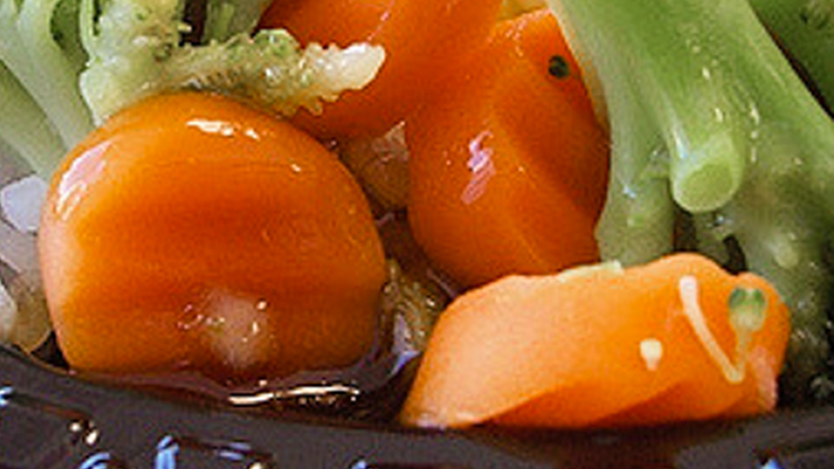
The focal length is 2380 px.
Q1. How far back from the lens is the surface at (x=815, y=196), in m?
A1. 0.214 metres.

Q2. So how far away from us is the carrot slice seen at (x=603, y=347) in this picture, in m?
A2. 0.200 metres.

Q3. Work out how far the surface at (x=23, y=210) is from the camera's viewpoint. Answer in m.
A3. 0.232 metres.

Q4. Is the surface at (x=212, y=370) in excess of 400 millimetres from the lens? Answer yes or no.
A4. No.

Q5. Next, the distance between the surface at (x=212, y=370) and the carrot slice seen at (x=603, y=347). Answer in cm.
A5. 3.7 centimetres.

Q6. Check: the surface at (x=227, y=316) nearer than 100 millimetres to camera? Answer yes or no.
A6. No.

